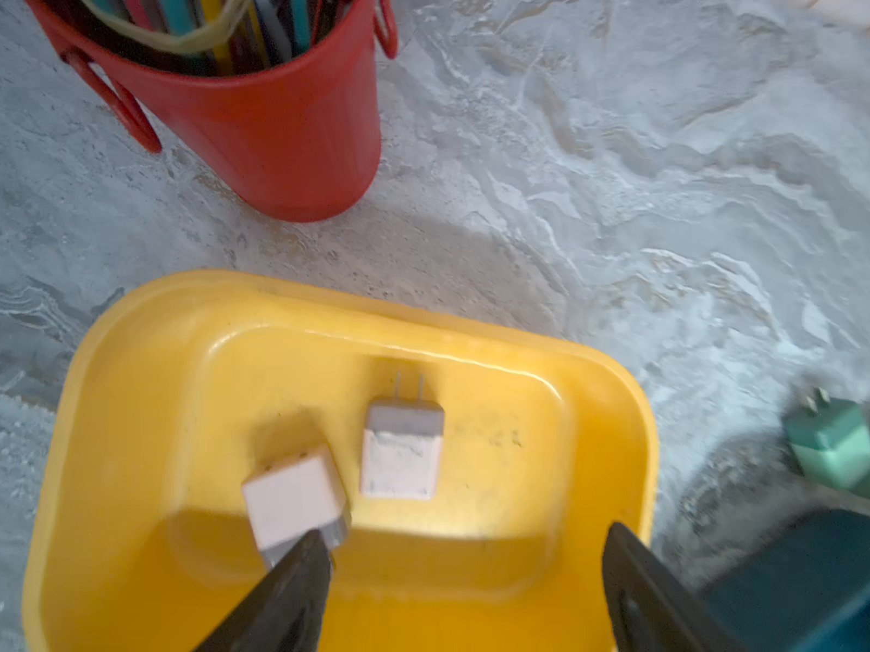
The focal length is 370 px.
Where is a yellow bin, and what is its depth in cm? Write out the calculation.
Position in the image: (140, 361)
Endpoints: (48, 461), (657, 461)
Size in pixels = 657 − 48 = 609 px
Physical size ≈ 24.4 cm
Distance = focal length × physical size ÷ size in pixels = 370 × 24.4 ÷ 609 = 14.8 cm
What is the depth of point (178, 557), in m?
0.186
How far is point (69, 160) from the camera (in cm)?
18.7
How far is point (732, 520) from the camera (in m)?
0.257
